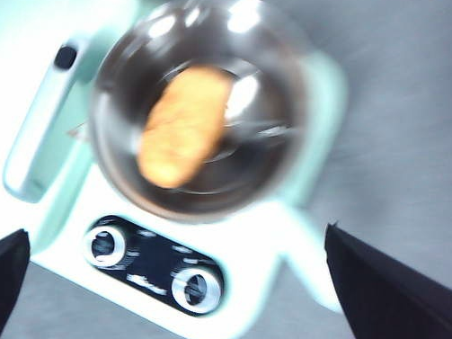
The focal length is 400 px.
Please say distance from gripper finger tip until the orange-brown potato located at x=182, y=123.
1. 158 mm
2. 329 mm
1.
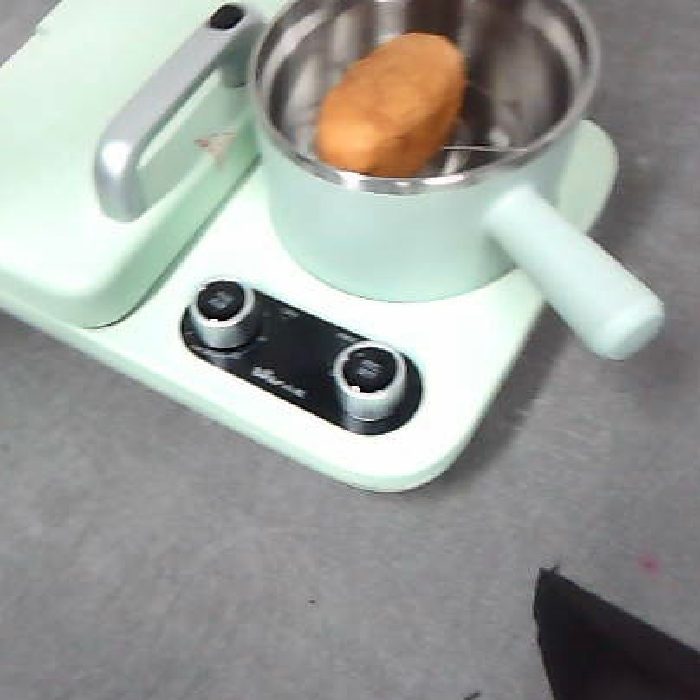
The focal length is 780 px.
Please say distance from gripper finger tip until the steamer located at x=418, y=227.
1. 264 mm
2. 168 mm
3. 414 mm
1.
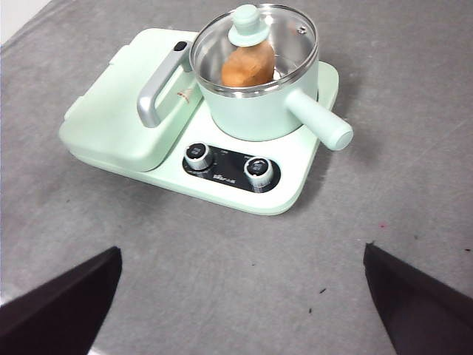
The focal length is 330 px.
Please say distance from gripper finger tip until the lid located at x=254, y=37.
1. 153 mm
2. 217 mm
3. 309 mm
3.
